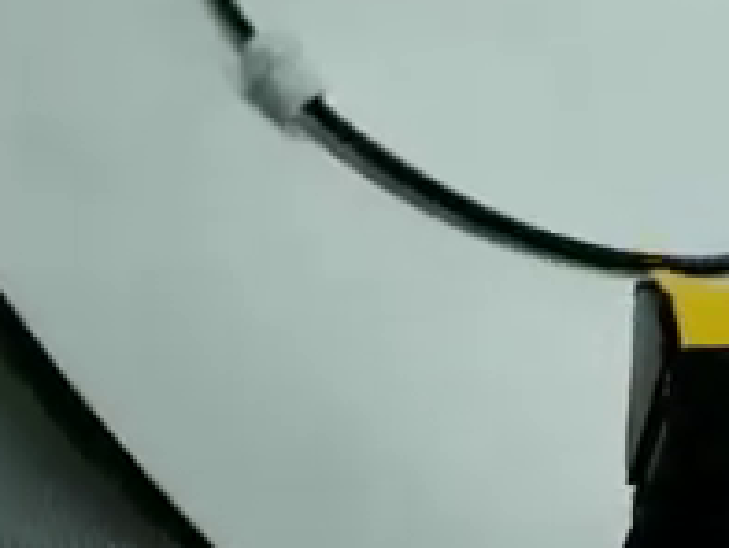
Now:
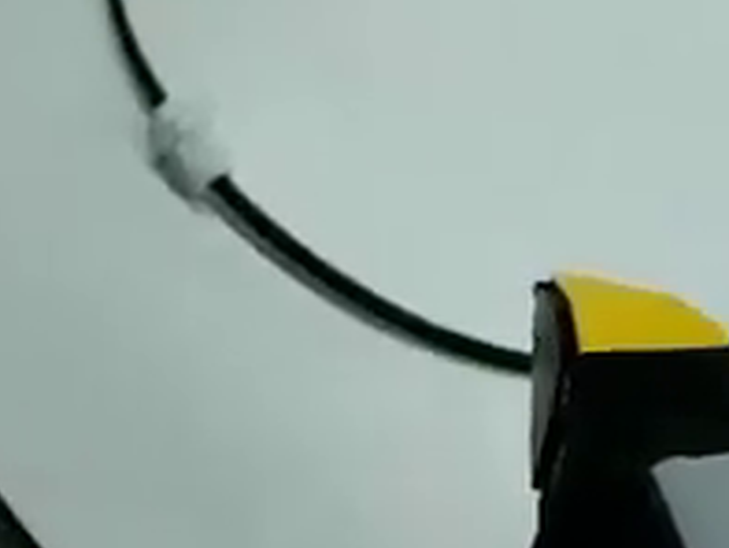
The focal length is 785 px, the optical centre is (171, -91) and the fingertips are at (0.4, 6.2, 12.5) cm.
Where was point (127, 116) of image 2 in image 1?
[216, 50]
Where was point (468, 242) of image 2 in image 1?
[553, 155]
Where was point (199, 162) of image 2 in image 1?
[292, 87]
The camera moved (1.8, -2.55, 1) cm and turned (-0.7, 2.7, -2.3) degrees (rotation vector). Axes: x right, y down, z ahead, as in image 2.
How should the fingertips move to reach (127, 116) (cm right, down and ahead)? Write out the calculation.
In image 1: (216, 50)
Lens distortion: small
With the camera's turn undone = (216, 50) rotated by (0.7, -2.7, 2.3) degrees = (173, 41)
Shift in y = 41 − 116 = -75 px
Pixels from centre = 41 − (-91) = 132 px
Depth = (focal length × move down − pixels from centre × move ahead) / shift = (785 × (-2.55) − 132 × 1) / (-75) = (-2001.75 − 132) / (-75) = -2133.75 / (-75) = 28.4 cm
Right of the camera ≈ -1.6 cm
Down from the camera ≈ 7.7 cm
Offset = (right, down, depth) − fingertips = (-1.6, 7.7, 28.4) − (0.4, 6.2, 12.5) = (-2.0, 1.5, 15.9) cm
Would the fingertips close on that exact spot? no
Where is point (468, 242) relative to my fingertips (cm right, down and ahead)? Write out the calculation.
In image 1: (553, 155)
Lens distortion: too large to triangulate
Estimated depth ≈ 22.3 cm
Right of the camera ≈ 9.5 cm
Down from the camera ≈ 10.7 cm
Offset = (right, down, depth) − fingertips = (9.5, 10.7, 22.3) − (0.4, 6.2, 12.5) = (9.1, 4.5, 9.8) cm
Would the fingertips close on that exact spot? no
